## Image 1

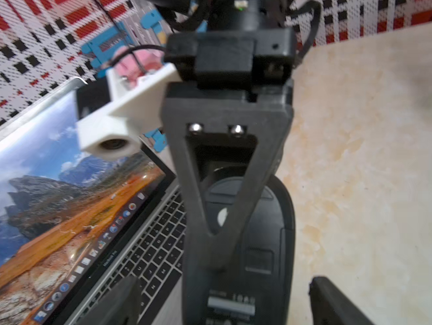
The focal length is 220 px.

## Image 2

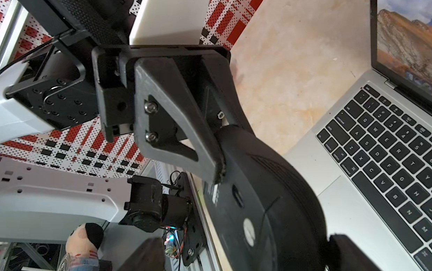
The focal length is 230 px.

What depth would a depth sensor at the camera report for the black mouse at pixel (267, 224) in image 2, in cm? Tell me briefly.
About 9.1 centimeters.

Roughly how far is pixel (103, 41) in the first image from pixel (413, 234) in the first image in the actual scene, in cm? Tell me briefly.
My estimate is 76.4 centimeters.

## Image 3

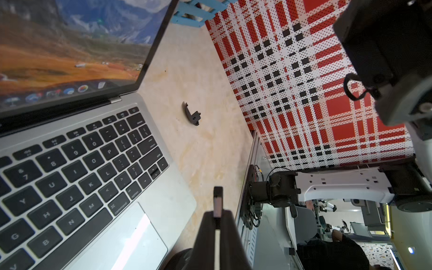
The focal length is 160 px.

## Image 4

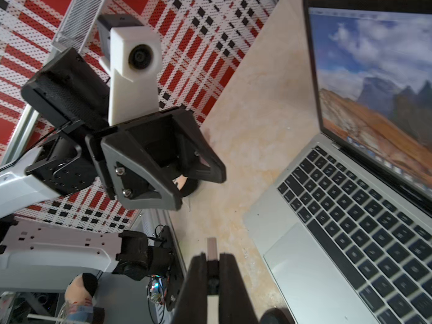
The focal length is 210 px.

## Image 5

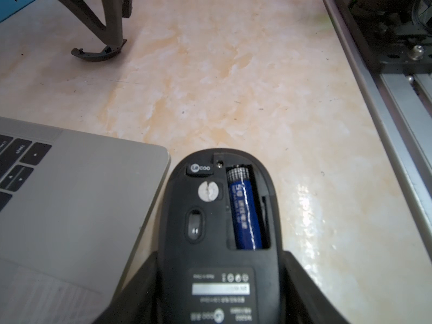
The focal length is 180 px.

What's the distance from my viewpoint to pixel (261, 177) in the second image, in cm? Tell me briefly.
9.9 centimeters, roughly.

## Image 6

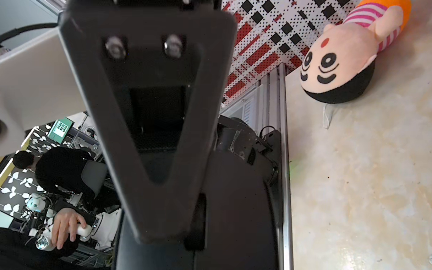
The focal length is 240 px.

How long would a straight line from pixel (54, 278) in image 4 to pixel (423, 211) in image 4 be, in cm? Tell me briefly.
I get 120.8 centimeters.

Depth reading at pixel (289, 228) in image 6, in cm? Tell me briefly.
I'd estimate 38.6 centimeters.

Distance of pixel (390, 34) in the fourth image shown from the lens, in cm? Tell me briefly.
Estimated at 17.2 centimeters.

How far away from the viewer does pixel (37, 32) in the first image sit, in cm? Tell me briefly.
Roughly 52.9 centimeters.

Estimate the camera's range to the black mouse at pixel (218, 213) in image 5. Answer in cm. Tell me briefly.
That's 8.4 centimeters.

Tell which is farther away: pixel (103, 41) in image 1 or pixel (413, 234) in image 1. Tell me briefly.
The farther one is pixel (103, 41) in image 1.

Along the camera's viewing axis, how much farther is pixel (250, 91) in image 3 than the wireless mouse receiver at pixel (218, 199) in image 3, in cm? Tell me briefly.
Around 57.3 centimeters deeper.

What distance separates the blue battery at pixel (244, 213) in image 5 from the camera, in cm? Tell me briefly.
8.4 centimeters, roughly.

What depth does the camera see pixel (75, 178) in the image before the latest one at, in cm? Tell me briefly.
Roughly 12.5 centimeters from the viewpoint.

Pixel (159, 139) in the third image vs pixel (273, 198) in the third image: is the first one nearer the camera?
yes

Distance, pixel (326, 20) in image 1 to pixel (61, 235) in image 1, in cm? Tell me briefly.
The distance is about 66.8 centimeters.

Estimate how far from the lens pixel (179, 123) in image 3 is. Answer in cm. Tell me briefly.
Looks like 31.8 centimeters.

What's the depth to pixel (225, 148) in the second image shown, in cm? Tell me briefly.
Somewhere near 12.3 centimeters.

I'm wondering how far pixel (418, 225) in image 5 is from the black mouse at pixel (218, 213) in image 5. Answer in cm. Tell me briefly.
~12.0 centimeters

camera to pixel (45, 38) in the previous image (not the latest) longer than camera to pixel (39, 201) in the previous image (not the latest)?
yes

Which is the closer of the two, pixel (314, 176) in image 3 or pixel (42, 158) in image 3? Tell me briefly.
I'd say pixel (42, 158) in image 3.

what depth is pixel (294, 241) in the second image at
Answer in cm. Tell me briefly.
Looks like 8.7 centimeters.

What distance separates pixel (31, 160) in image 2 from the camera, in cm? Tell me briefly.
Somewhere near 72.3 centimeters.

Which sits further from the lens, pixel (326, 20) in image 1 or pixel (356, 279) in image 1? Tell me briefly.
It would be pixel (326, 20) in image 1.

